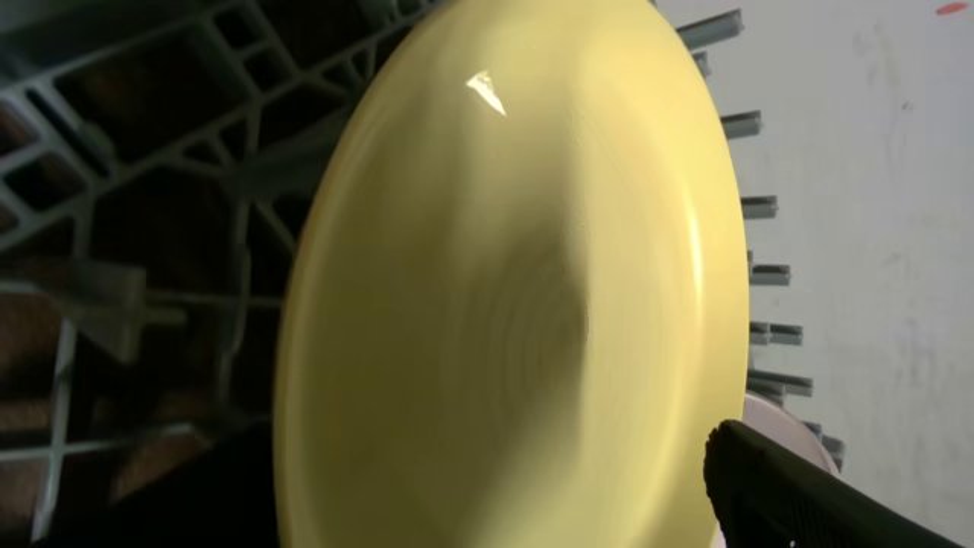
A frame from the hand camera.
How far is the yellow plate at [512, 358] from where the picture was taken (cm)? Round it. Reply in plain English.
Answer: That's 13 cm.
